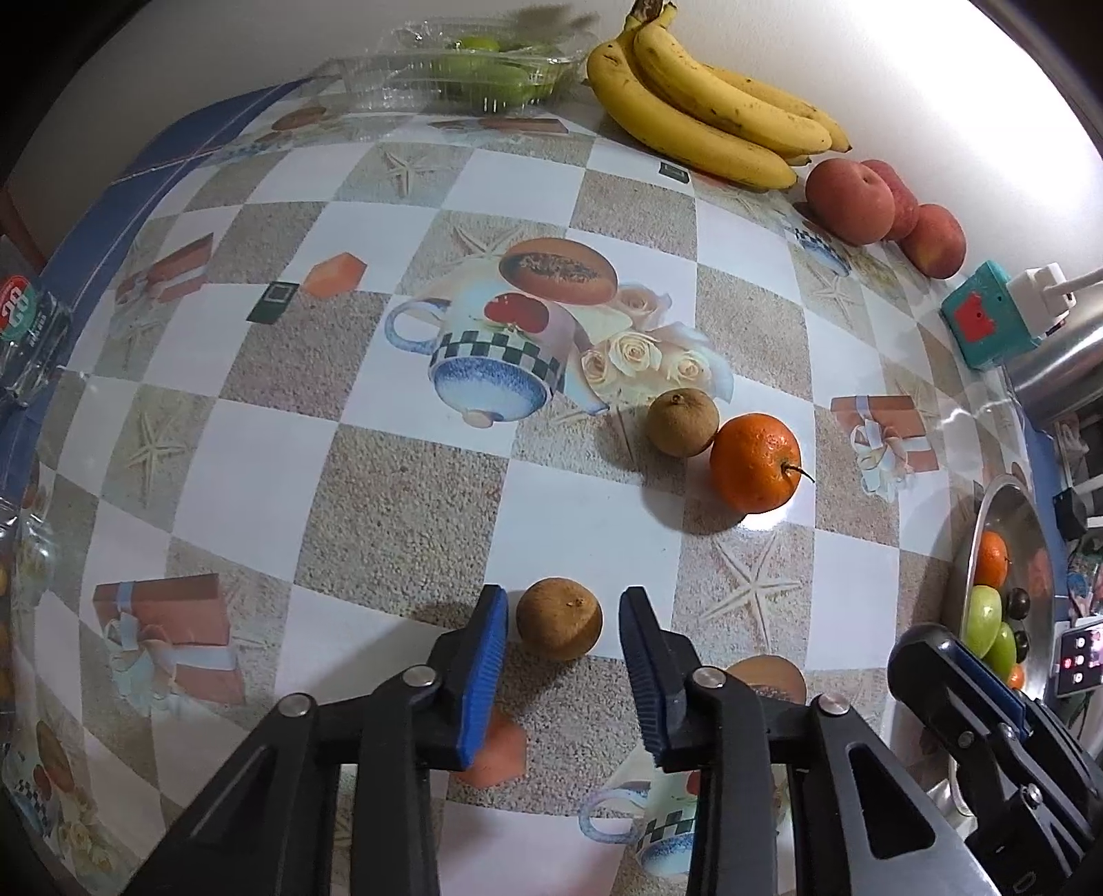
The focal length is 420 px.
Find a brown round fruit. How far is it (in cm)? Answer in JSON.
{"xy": [557, 611], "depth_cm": 11.6}
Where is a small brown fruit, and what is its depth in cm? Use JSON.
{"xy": [683, 418], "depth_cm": 14.0}
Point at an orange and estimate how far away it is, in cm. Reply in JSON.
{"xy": [756, 452], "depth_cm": 13.1}
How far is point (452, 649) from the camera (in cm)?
9.2
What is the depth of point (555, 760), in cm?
12.3
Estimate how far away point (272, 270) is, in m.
0.156
